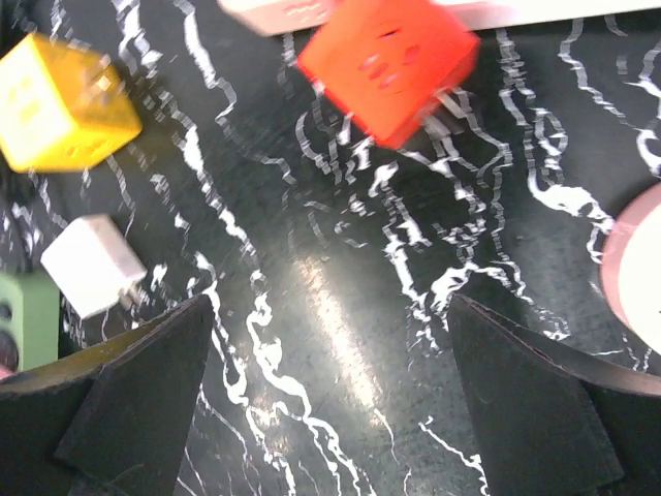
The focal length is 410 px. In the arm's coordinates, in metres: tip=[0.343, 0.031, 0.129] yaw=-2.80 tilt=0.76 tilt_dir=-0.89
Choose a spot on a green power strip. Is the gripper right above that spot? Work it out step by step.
Green power strip: pixel (28, 295)
Where the gripper would land: (388, 253)
Error right in the image ≈ -0.282 m
Error up in the image ≈ -0.040 m
Image right, in the arm's axes = (cos(yaw), sin(yaw)) = (cos(-2.80), sin(-2.80)) = (-0.942, -0.335)
Image up, in the arm's axes = (-sin(yaw), cos(yaw)) = (0.335, -0.942)
Move = error right * image right + error up * image up = -0.282 * (-0.942, -0.335) + (-0.040) * (0.335, -0.942) = (0.252, 0.132) m
New position = tip + move = (0.343, 0.031) + (0.252, 0.132) = (0.595, 0.163) m
Length of the move = sqrt(0.252^2 + 0.132^2) = 0.284 m
Lined up (within 0.02 m)? 0.284 >= 0.02, so no
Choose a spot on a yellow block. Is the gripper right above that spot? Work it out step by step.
Yellow block: pixel (67, 116)
Where the gripper would land: (388, 253)
Error right in the image ≈ -0.182 m
Error up in the image ≈ 0.086 m
Image right, in the arm's axes = (cos(yaw), sin(yaw)) = (cos(-2.80), sin(-2.80)) = (-0.942, -0.335)
Image up, in the arm's axes = (-sin(yaw), cos(yaw)) = (0.335, -0.942)
Move = error right * image right + error up * image up = -0.182 * (-0.942, -0.335) + 0.086 * (0.335, -0.942) = (0.200, -0.020) m
New position = tip + move = (0.343, 0.031) + (0.200, -0.020) = (0.543, 0.011) m
Length of the move = sqrt(0.200^2 + (-0.020)^2) = 0.201 m
Lined up (within 0.02 m)? 0.201 >= 0.02, so no
